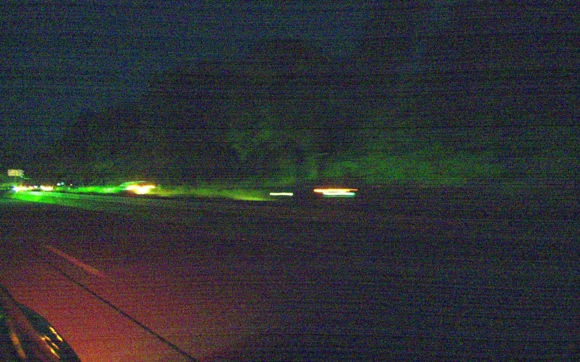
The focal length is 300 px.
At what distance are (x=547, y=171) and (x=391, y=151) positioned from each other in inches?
400

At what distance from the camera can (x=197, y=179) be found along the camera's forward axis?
46438mm

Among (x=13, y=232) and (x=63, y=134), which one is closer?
(x=13, y=232)

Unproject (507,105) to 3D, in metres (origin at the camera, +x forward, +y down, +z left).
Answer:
(23.66, -5.67, -17.43)

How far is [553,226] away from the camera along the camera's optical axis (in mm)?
4634

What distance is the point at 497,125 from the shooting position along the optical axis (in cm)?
2302

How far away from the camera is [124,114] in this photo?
5515cm

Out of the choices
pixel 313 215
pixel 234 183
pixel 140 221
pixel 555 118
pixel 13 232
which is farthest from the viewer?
pixel 234 183

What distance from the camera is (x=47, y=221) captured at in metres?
12.7

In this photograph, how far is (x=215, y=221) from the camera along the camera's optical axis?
10.1m

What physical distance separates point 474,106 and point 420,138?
672 cm

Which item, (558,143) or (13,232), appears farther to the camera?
(558,143)

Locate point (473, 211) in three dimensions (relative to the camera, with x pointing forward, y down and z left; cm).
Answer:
(536, 55, -335)

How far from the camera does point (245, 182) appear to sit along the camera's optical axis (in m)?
39.0

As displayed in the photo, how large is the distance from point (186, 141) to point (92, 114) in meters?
46.1

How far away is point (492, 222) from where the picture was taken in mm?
5127

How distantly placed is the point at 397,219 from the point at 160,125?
142 feet

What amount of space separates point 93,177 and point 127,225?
229 feet

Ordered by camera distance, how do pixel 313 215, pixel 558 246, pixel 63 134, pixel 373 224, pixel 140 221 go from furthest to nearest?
pixel 63 134 → pixel 140 221 → pixel 313 215 → pixel 373 224 → pixel 558 246

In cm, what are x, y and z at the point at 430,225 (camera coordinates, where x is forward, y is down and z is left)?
(582, 85, -280)

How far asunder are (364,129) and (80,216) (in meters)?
20.4

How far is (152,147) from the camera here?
4996cm
